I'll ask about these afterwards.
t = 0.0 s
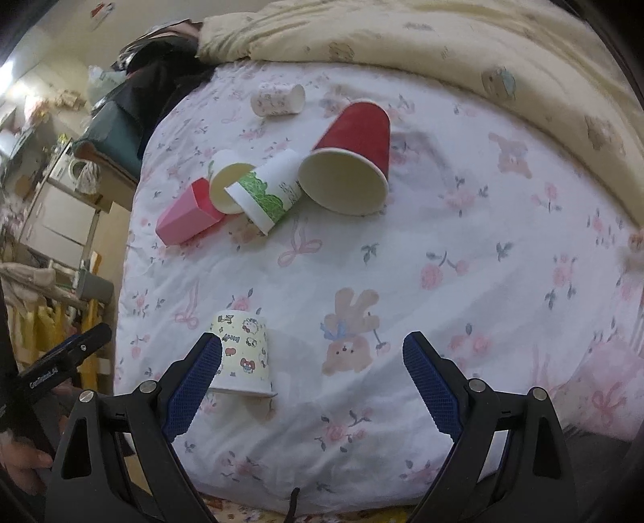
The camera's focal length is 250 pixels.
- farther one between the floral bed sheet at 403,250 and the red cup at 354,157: the floral bed sheet
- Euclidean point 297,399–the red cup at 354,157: 21.4 centimeters
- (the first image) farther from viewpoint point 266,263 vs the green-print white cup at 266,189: point 266,263
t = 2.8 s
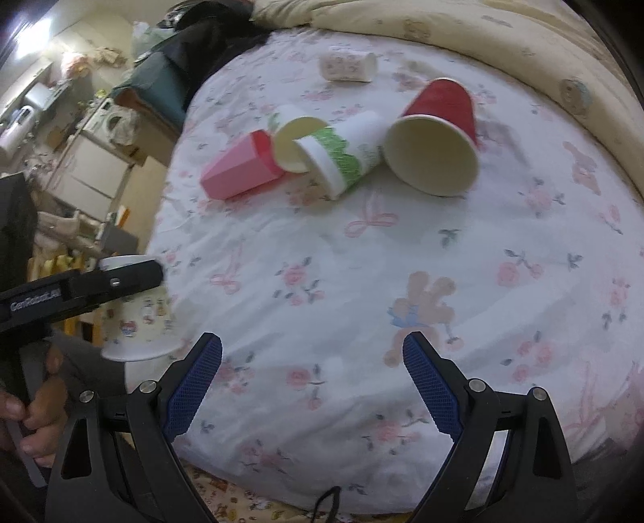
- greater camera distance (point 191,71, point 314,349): point 191,71
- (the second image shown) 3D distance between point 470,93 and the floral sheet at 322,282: 30.2 centimeters
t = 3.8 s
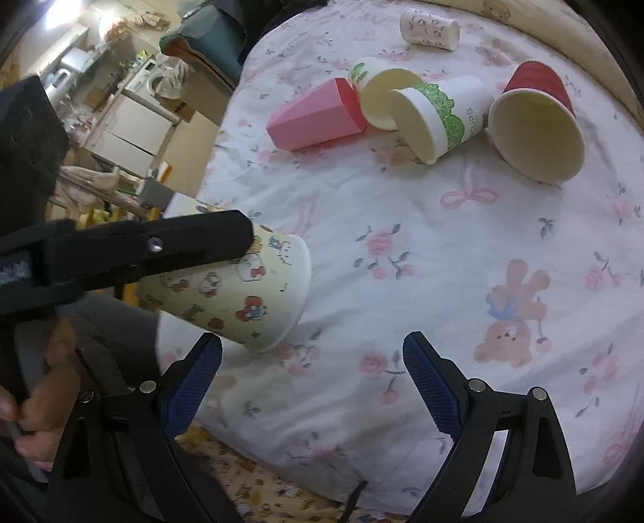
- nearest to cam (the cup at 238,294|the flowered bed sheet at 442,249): the cup
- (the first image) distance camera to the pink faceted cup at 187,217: 28.2 centimeters
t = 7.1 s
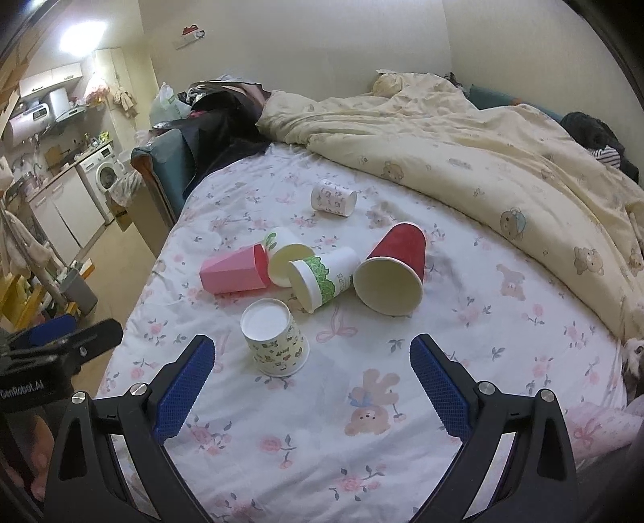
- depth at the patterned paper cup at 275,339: 22.9 centimeters
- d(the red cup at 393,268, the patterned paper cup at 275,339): 14.8 centimeters
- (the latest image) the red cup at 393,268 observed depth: 26.7 centimeters
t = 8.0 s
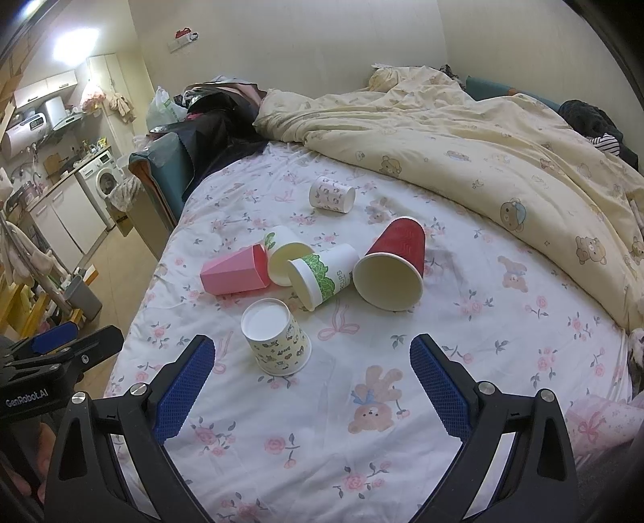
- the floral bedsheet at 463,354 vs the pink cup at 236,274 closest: the floral bedsheet
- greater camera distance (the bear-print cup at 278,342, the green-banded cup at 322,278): the green-banded cup
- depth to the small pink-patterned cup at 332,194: 45.2 centimeters
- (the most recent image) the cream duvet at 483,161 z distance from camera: 38.3 centimeters
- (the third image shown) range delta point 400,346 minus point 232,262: 7.3 centimeters
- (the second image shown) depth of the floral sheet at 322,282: 22.5 centimeters
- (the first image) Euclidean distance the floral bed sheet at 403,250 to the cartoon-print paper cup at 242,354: 16.9 centimeters
